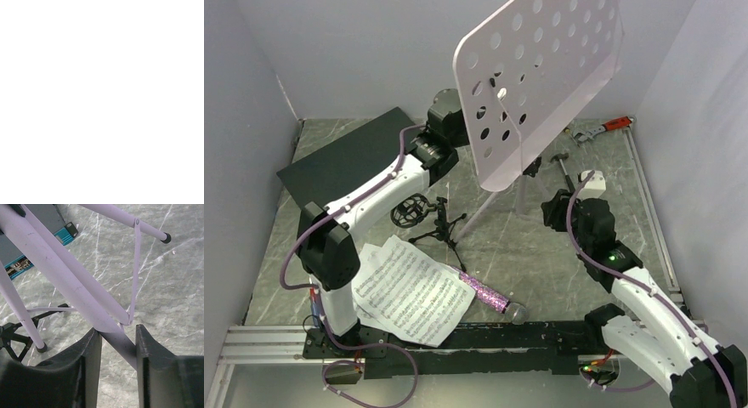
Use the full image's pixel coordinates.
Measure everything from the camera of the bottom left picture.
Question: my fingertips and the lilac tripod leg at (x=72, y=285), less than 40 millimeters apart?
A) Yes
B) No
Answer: B

